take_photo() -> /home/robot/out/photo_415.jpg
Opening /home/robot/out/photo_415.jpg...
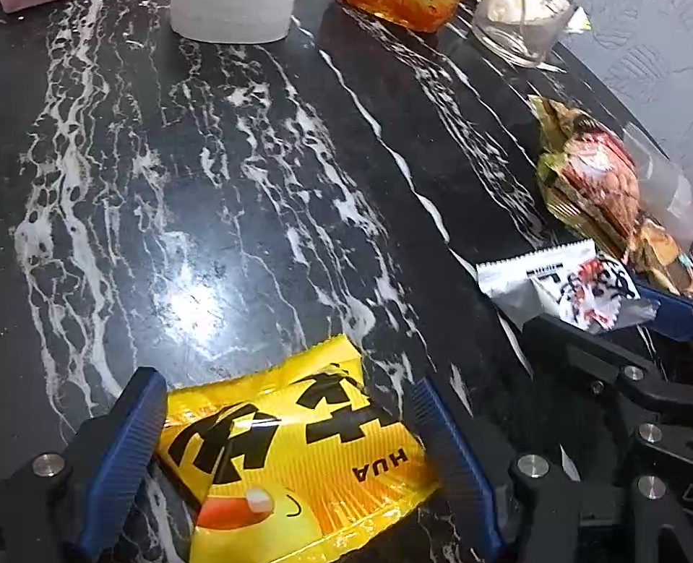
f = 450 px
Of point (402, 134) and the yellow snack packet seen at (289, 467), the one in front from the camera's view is the yellow snack packet seen at (289, 467).
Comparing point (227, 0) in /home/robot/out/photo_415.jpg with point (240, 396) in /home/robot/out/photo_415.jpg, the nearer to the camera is point (240, 396) in /home/robot/out/photo_415.jpg.
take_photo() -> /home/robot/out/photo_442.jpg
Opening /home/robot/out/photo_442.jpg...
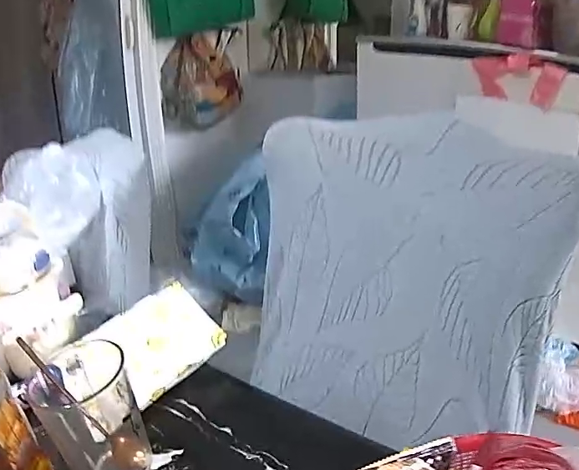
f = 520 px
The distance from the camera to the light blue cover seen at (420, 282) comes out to 60.5 cm.
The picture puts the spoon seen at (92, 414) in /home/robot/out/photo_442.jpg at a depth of 33.7 cm.
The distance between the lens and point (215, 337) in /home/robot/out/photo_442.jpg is 50.5 cm.
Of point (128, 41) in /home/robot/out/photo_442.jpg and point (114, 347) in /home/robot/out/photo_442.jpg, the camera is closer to point (114, 347) in /home/robot/out/photo_442.jpg.
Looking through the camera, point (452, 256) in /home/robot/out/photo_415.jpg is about 18.9 cm away.
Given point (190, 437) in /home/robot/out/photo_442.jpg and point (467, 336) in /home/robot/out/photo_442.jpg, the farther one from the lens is point (467, 336) in /home/robot/out/photo_442.jpg.
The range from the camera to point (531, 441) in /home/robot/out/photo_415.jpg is 15.5 cm.
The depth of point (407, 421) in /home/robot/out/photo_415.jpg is 14.5 cm.
